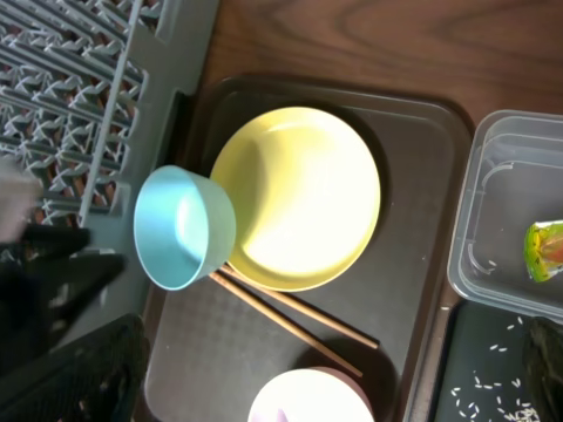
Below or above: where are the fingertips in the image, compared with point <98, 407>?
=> above
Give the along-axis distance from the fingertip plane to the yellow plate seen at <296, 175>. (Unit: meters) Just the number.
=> 0.308
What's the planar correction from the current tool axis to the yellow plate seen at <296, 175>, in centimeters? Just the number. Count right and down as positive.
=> (-3.9, 6.3)
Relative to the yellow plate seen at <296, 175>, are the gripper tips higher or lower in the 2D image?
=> lower
